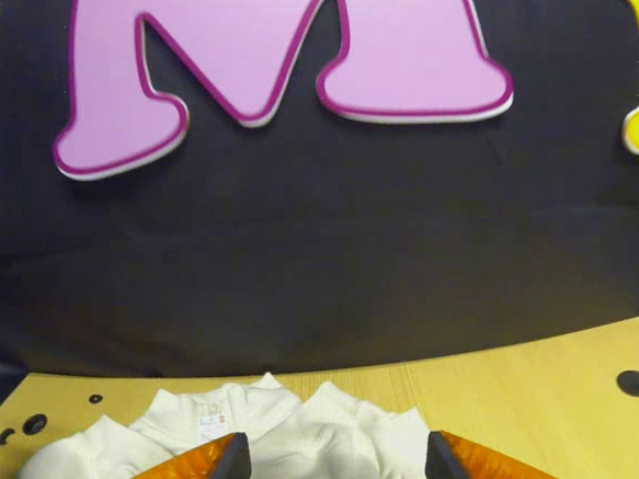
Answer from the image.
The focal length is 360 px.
In this photo, of the surface at (342, 151) and the surface at (311, 369), the more distant one is the surface at (311, 369).
The segment joining the surface at (342, 151) and the surface at (545, 368) has a length of 37.3 centimetres.
The range from the camera to the surface at (465, 173) is 28.3 centimetres.
The estimated depth of the surface at (545, 368) from the camera is 34.6 centimetres.
As for the surface at (252, 400) and the surface at (200, 218), the farther away is the surface at (252, 400).
The surface at (503, 171) sits 28.2 centimetres from the camera.
